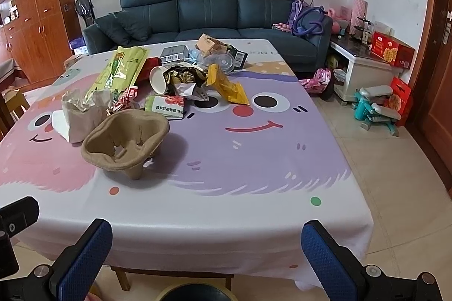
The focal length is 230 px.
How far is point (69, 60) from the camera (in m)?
1.97
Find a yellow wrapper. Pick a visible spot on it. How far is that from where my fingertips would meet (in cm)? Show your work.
Where the fingertips would meet: at (207, 219), depth ≈ 12.9 cm
Yellow wrapper: at (232, 91), depth ≈ 36.8 cm
Forward = object depth - fingertip depth = 36.8 - 12.9 = 23.9 cm
Right of the fingertips ≈ 4.5 cm
Down from the fingertips ≈ -14.6 cm
Distance = √(forward² + right² + down²) = √(23.9² + 4.5² + (-14.6)²) = 28.4 cm
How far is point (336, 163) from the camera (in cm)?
27.1
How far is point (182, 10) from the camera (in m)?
1.83
